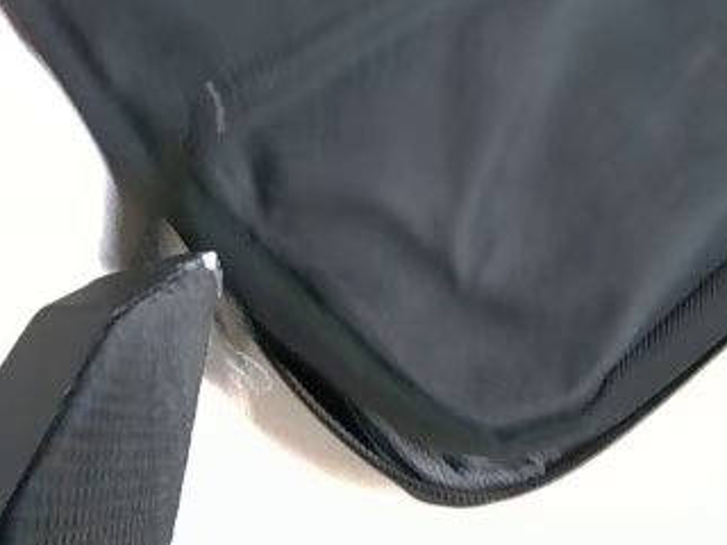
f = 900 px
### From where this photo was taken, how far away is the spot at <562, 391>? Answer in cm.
The camera is 19.2 centimeters from the spot at <562, 391>.

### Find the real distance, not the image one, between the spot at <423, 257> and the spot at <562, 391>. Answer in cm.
That's roughly 4.1 centimeters.

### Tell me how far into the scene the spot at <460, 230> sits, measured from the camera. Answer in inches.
7.7 inches from the camera.

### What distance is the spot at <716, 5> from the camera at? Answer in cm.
About 22.8 centimeters.

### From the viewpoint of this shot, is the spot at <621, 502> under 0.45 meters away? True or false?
true

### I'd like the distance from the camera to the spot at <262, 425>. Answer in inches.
I'd say 7.0 inches.

